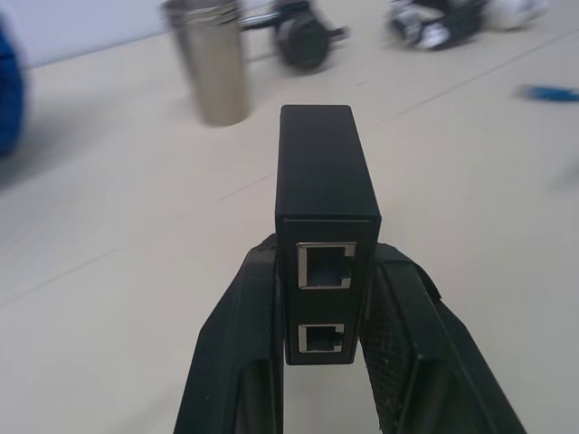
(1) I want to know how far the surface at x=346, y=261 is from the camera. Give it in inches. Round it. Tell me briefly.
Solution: The camera sees the surface at x=346, y=261 at a depth of 3 inches.
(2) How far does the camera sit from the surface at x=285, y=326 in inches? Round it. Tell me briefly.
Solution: The range from the camera to the surface at x=285, y=326 is 3 inches.
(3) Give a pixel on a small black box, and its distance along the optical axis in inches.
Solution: x=322, y=225, 3 inches
